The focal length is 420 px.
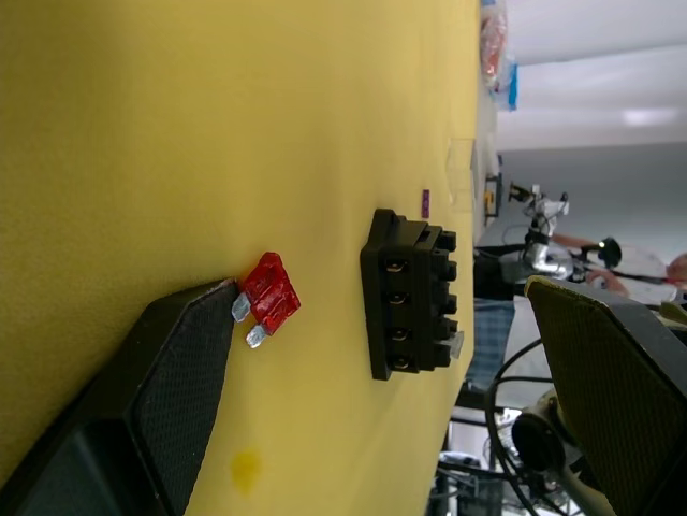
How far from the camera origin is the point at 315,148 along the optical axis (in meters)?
0.139

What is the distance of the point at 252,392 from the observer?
0.107 m

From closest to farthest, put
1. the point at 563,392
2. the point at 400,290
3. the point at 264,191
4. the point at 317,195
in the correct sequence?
the point at 563,392 < the point at 264,191 < the point at 317,195 < the point at 400,290

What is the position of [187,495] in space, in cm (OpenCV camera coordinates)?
(-2.6, 4.1, 6.9)

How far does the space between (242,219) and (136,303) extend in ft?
0.120

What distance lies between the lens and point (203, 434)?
0.076 m

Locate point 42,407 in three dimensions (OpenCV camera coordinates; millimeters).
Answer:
(-44, 23, 60)

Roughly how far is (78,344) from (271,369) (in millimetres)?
57

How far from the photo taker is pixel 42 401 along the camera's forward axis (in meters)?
0.060

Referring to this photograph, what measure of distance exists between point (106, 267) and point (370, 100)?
14.7 cm

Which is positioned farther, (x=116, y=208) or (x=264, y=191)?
(x=264, y=191)

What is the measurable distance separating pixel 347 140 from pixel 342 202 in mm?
24

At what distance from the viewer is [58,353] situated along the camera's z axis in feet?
0.204

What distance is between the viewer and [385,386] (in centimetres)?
22.4

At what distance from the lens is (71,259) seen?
2.57 inches

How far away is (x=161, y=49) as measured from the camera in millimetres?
81

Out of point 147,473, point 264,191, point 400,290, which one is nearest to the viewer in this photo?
point 147,473

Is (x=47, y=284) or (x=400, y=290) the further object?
(x=400, y=290)

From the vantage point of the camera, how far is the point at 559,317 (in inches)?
3.41

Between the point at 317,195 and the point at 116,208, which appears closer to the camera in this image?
the point at 116,208

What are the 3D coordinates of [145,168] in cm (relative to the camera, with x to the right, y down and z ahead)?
(-3.7, -1.5, 7.9)

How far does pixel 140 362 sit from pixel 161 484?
0.060 feet

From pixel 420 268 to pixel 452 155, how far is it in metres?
0.227
